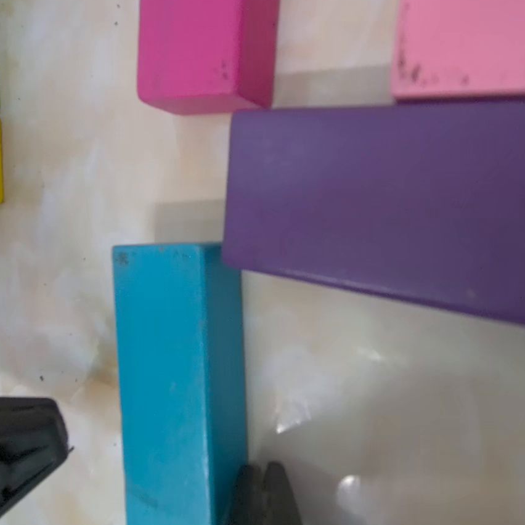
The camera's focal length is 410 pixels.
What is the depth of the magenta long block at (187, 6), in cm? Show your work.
Physical size ≈ 3.1 cm
Edges: (139, 5), (278, 10)
Size in the image = √((278 − 139)² + (10 − 5)²) = 139 px
Distance = focal length × physical size / size in the image = 410 × 3.1 / 139 = 9.1 cm
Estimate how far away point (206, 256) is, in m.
0.086
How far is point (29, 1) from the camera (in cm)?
14.1
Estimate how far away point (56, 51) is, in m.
0.134
